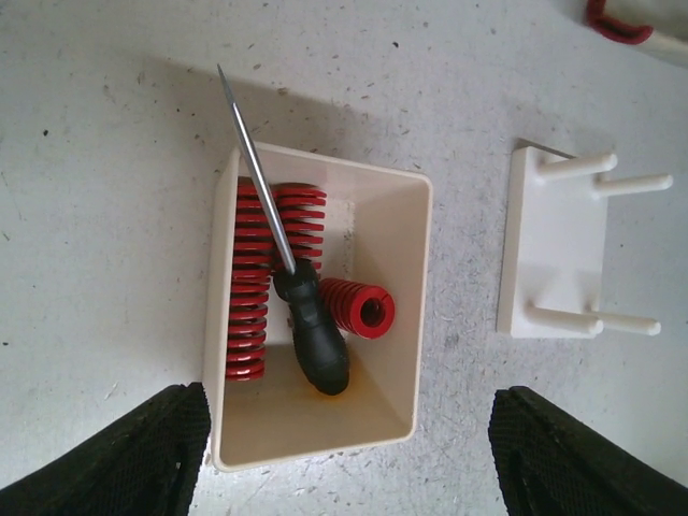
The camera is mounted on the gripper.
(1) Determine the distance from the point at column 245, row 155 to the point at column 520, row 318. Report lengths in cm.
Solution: 27.7 cm
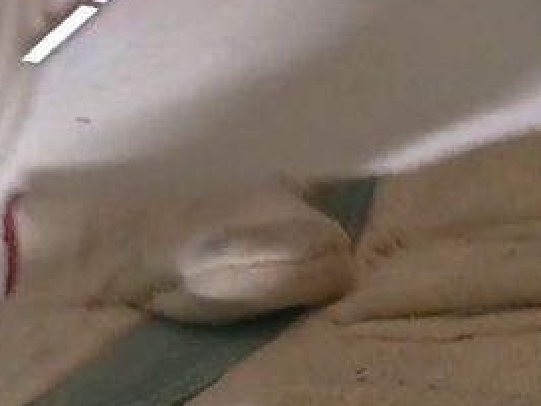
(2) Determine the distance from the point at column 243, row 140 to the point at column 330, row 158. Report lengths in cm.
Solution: 3.1 cm
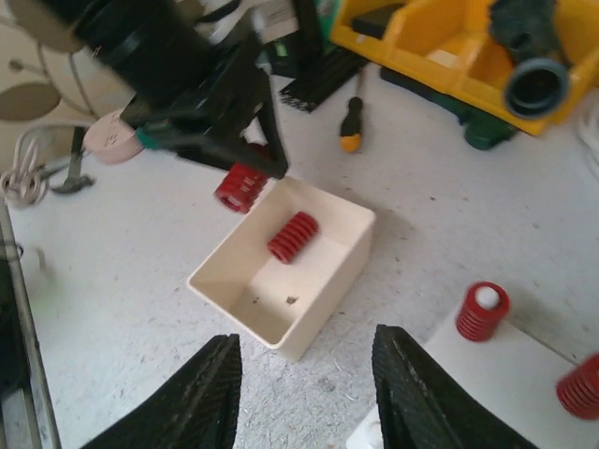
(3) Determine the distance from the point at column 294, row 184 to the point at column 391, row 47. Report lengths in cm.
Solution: 28.8 cm
